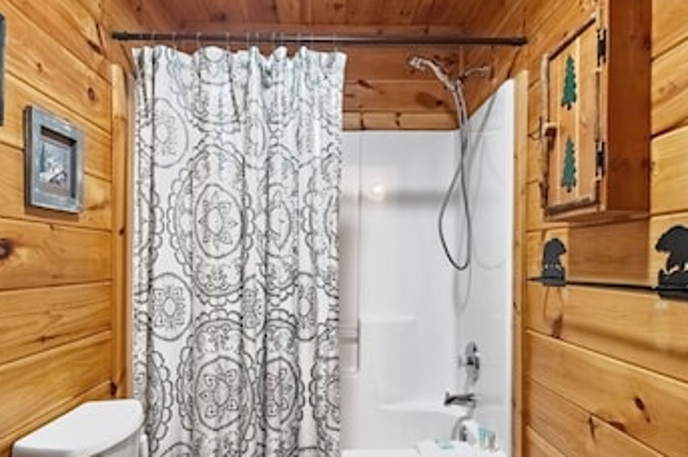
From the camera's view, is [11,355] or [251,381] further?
[251,381]

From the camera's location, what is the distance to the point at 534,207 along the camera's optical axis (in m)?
1.98

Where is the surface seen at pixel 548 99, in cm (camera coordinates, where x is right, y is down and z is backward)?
(61, -38, -167)

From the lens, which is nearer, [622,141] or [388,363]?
[622,141]

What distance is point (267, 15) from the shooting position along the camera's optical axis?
2805 millimetres

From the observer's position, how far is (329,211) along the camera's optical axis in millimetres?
2049

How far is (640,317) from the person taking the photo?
127 cm

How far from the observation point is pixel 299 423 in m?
1.97

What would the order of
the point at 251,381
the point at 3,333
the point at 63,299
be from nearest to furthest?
1. the point at 3,333
2. the point at 63,299
3. the point at 251,381

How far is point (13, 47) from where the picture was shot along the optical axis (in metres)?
1.37

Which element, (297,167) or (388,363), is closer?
(297,167)

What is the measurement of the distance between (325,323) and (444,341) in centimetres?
104

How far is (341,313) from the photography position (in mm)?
2840

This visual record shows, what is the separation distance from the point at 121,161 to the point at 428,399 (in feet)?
6.11

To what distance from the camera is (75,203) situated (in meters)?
1.65

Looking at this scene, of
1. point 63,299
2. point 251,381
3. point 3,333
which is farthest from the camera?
point 251,381

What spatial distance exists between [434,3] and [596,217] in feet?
5.33

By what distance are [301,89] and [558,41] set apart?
0.90m

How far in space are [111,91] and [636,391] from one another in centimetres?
194

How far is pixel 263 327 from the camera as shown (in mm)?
1983

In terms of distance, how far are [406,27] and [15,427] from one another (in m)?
2.50

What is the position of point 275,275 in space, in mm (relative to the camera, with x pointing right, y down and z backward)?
(-254, 185, -1997)

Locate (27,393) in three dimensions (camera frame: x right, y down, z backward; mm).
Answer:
(-818, 432, -1344)
